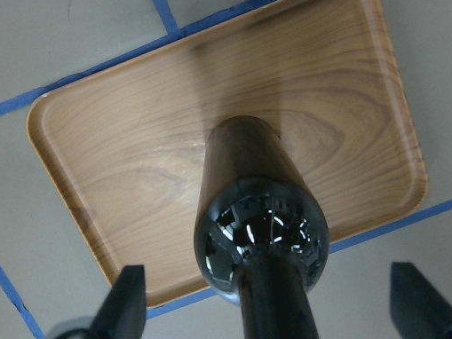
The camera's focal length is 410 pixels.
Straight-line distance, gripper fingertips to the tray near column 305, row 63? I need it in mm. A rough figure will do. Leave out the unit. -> 227
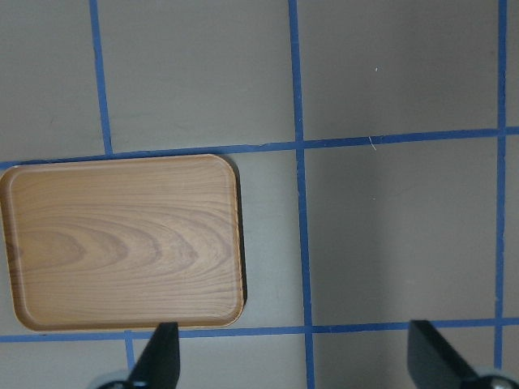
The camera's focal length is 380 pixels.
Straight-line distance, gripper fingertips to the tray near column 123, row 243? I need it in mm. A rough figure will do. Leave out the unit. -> 387
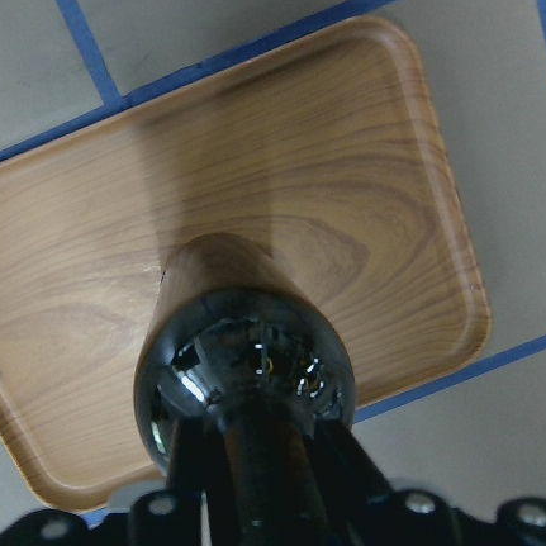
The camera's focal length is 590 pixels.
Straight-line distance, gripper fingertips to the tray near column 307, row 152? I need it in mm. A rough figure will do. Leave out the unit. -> 214
